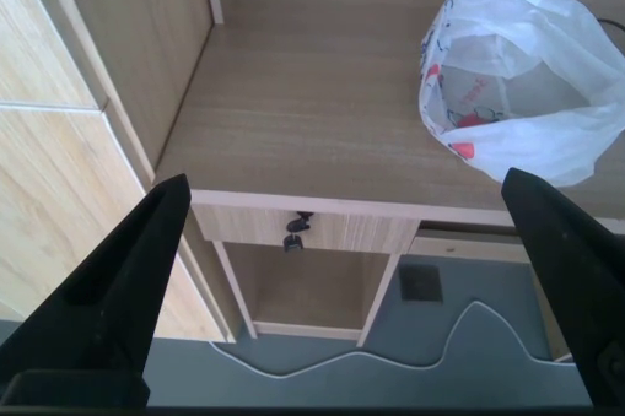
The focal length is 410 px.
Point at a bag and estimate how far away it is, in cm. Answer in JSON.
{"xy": [523, 79], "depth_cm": 56.9}
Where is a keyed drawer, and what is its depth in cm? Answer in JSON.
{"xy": [301, 230], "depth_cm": 49.8}
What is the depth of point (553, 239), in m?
0.102
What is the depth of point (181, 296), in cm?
74.8
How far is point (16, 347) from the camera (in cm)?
7.3
